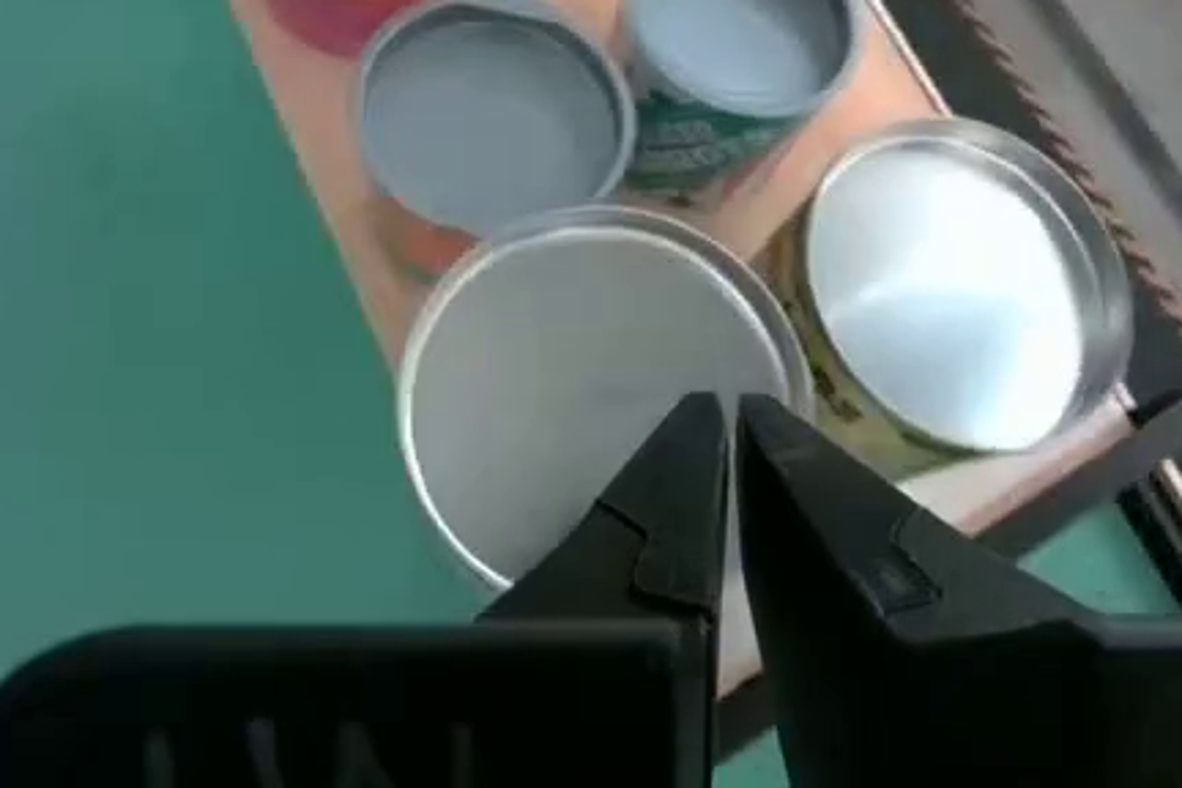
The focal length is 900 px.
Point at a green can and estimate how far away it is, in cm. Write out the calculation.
Position in the image: (737, 12)
Endpoints: (630, 53), (857, 53)
Size in the image = 857 - 630 = 227 px
Real size ~ 6.0 cm
Depth = focal length * real size / size in the image = 900 * 6.0 / 227 = 23.8 cm
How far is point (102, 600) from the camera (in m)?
0.324
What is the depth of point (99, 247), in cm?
36.7
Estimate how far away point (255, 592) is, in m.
0.335
